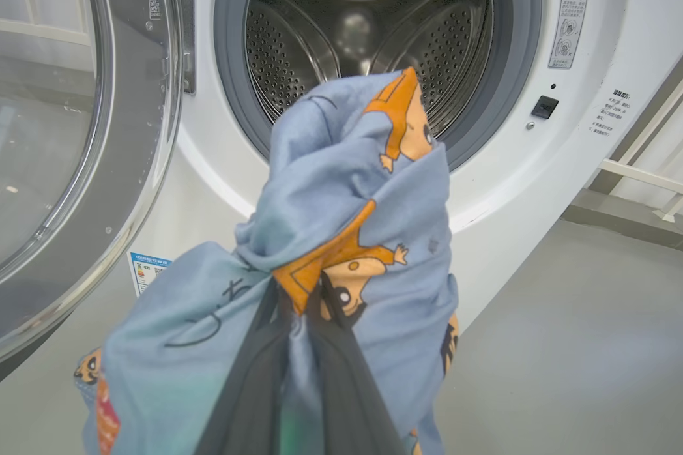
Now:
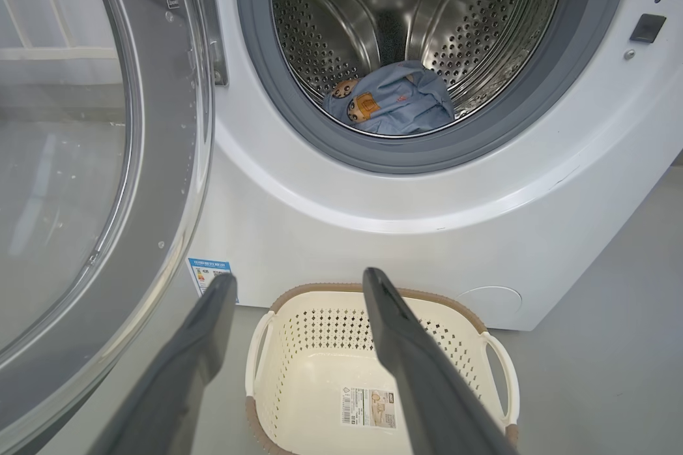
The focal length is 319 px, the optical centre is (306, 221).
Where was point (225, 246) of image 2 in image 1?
[171, 244]
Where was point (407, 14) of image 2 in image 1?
[367, 60]
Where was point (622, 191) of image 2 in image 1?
[520, 235]
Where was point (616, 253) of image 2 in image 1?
[523, 294]
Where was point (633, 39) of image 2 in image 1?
[533, 114]
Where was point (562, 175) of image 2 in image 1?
[474, 215]
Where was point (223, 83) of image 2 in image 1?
[191, 91]
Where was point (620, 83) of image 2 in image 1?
[522, 147]
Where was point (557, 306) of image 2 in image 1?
[469, 335]
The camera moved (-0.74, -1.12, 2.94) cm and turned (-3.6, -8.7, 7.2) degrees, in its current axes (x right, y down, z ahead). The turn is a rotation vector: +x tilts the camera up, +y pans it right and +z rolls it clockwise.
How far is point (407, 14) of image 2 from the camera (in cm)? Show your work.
Match in image 1: (367, 60)
Lens distortion: small
Without the rotation = (367, 60) rotated by (3.6, 8.7, -7.2) degrees = (398, 17)
Shift in x = 398 - 407 = -9 px, too small to triangulate
Depth by eye: about 53.8 cm
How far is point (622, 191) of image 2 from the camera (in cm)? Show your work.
Match in image 1: (520, 235)
Lens distortion: too large to triangulate
Depth by eye: about 32.6 cm
